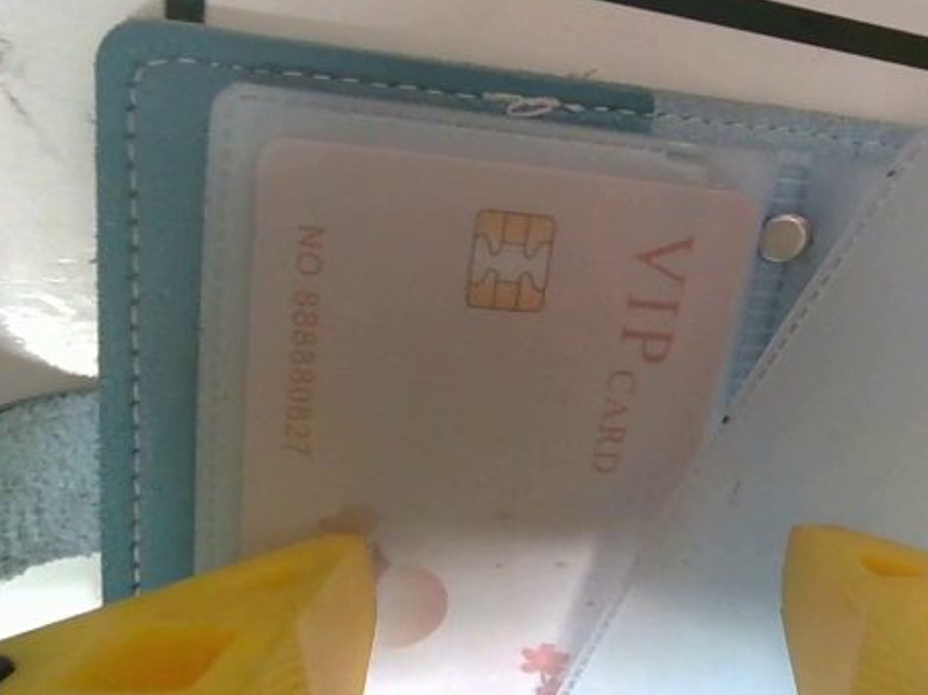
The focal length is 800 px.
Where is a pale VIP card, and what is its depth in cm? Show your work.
Pixel: (487, 359)
Opposite edges: (245, 438), (667, 487)
Size in pixels = √((667 − 245)² + (487 − 438)²) = 425 px
Physical size ≈ 5.2 cm
Depth = focal length × physical size / size in pixels = 800 × 5.2 / 425 = 9.8 cm
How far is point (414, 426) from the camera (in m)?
0.093
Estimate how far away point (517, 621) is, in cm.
10.6
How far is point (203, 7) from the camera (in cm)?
8.2
